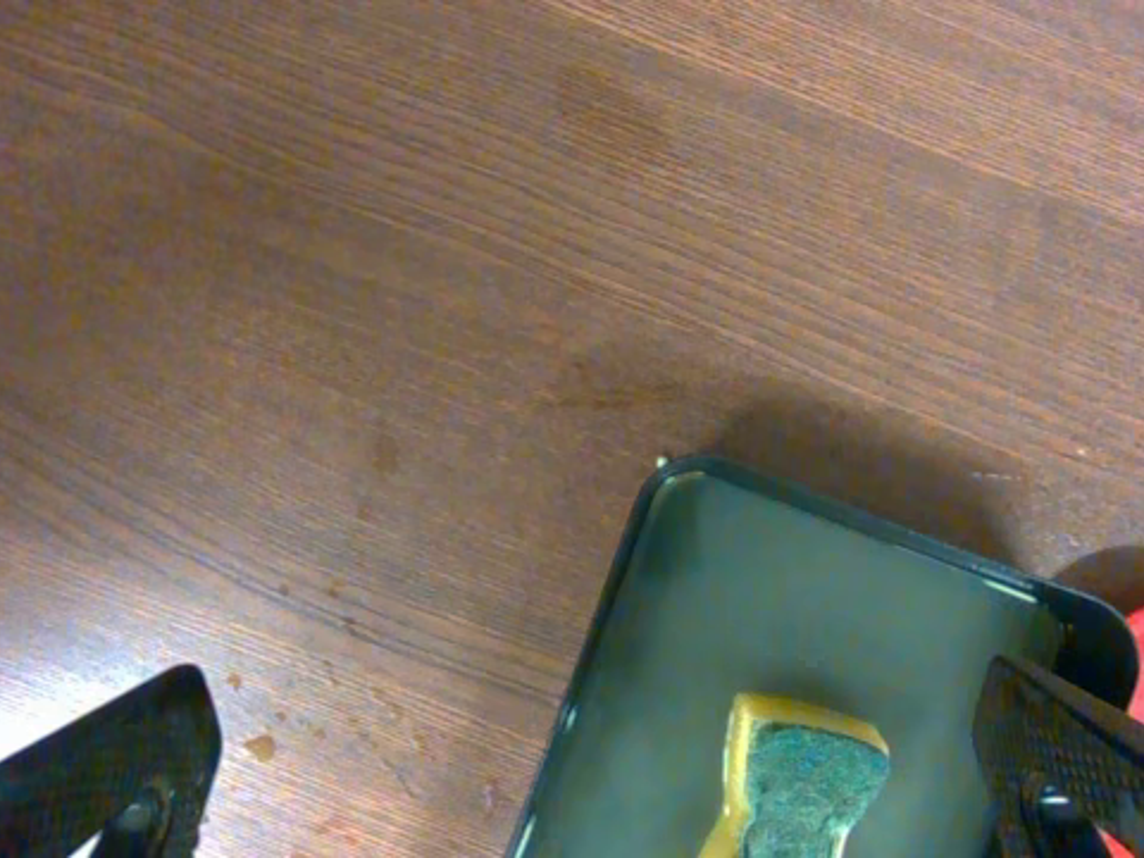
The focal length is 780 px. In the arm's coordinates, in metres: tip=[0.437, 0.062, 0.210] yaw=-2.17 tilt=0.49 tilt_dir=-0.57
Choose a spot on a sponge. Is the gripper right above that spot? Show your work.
Sponge: at (804, 754)
Spot straight below the gripper: (607, 533)
Error right in the image ≈ 0.073 m
Error up in the image ≈ -0.077 m
Image right, in the arm's axes = (cos(yaw), sin(yaw)) = (cos(-2.17), sin(-2.17)) = (-0.564, -0.826)
Image up, in the arm's axes = (-sin(yaw), cos(yaw)) = (0.826, -0.564)
Move = error right × image right + error up × image up = 0.073 × (-0.564, -0.826) + (-0.077) × (0.826, -0.564) = (-0.105, -0.017) m
New position = tip + move = (0.437, 0.062) + (-0.105, -0.017) = (0.332, 0.045) m
Distance to move = √((-0.105)² + (-0.017)²) = 0.106 m
Lined up (within 0.02 m)? 0.106 ≥ 0.02, so no
